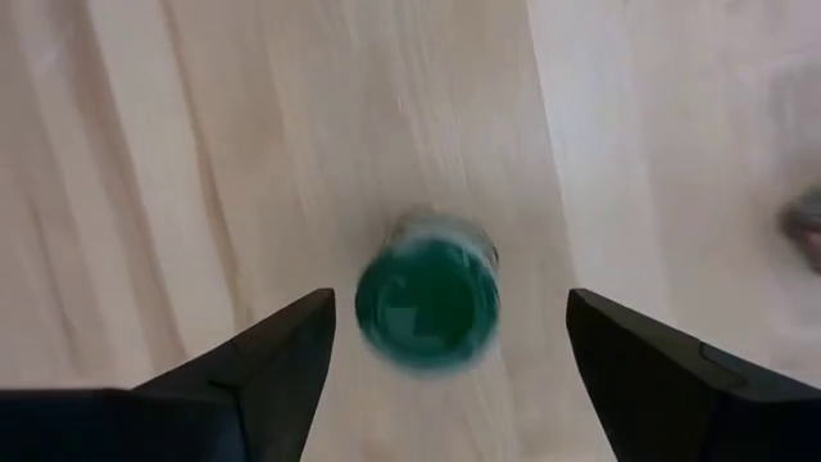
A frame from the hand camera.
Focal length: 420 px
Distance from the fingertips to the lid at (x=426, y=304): 1.7 cm.
